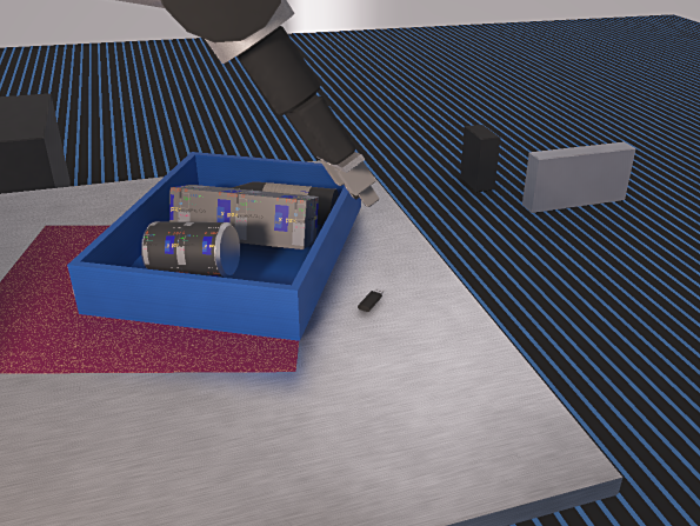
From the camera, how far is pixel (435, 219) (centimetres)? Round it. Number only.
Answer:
271
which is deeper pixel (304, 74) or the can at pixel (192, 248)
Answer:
can at pixel (192, 248)
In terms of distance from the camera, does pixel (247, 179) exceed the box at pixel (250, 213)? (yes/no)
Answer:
Yes
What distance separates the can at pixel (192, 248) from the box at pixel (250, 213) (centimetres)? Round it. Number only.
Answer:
15
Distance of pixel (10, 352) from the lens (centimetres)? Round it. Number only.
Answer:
89
